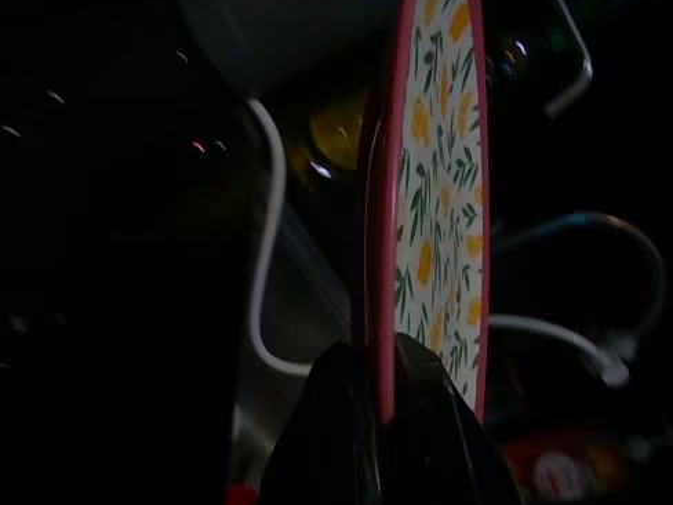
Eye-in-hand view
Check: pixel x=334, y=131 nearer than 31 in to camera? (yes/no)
Yes
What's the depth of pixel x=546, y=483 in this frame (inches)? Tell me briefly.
Looking through the camera, pixel x=546, y=483 is about 28.7 in away.
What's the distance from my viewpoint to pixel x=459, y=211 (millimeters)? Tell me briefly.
The camera is separated from pixel x=459, y=211 by 217 mm.
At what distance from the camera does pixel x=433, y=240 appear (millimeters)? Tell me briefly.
The estimated depth of pixel x=433, y=240 from the camera is 184 mm.
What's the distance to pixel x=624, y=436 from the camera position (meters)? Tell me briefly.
The camera is separated from pixel x=624, y=436 by 0.692 m.
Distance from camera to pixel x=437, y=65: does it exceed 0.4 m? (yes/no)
No
